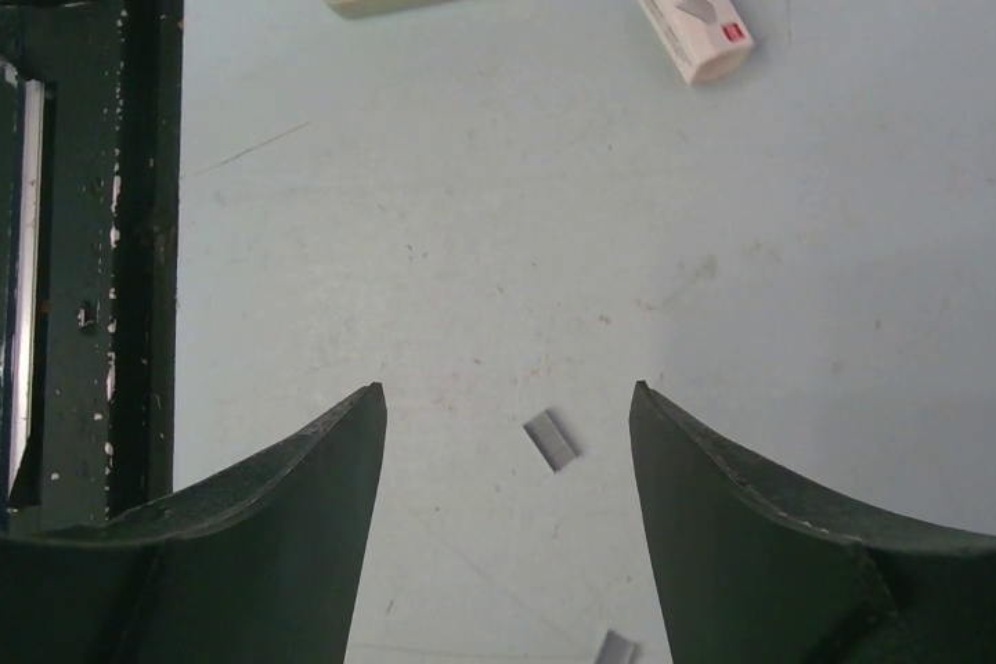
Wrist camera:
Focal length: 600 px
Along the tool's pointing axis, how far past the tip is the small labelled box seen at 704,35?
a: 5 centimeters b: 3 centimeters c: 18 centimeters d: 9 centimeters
c
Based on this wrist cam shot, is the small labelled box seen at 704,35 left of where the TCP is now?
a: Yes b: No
b
